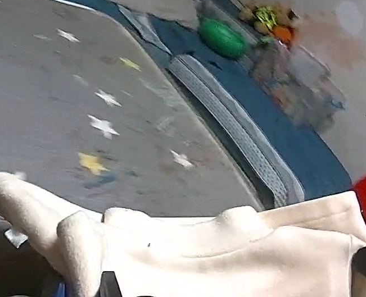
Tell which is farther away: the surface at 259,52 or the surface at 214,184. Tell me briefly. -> The surface at 259,52, by depth.
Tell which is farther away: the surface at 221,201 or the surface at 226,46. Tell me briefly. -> The surface at 226,46, by depth.
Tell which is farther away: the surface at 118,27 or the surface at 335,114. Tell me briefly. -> The surface at 335,114, by depth.
